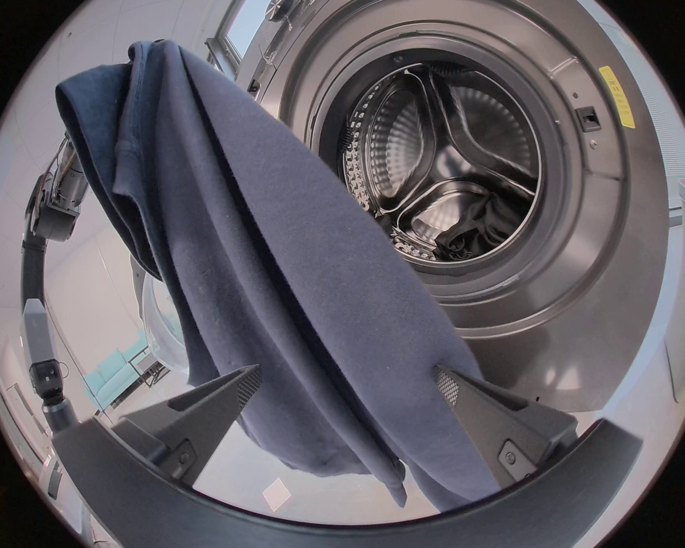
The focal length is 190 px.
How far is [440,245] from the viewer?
0.996ft

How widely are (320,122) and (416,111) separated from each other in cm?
29.8

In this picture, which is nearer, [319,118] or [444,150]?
[319,118]

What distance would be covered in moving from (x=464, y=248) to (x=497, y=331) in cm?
14.1

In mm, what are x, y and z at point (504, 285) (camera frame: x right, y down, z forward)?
(189, 14, 175)

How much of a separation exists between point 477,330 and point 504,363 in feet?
0.269

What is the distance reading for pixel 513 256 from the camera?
0.531 feet

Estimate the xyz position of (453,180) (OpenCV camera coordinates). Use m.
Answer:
(0.259, -0.220, 0.372)

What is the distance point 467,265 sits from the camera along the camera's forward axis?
24.7 cm

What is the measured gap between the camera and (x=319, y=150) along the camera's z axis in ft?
0.773

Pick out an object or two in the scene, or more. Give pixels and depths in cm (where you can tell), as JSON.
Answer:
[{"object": "navy garment", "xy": [285, 249]}, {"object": "dark clothes", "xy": [473, 228], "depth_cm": 25.6}, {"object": "metal drum", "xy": [429, 142], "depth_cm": 35.3}]

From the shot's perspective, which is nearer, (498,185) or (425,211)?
(498,185)

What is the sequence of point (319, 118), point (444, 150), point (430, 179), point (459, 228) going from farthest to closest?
point (430, 179) > point (444, 150) > point (459, 228) > point (319, 118)

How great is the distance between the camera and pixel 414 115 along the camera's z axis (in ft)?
1.114

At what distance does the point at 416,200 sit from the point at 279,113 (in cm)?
38.5

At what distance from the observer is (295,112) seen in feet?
0.742

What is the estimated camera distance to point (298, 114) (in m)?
0.226

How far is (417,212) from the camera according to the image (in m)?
0.489
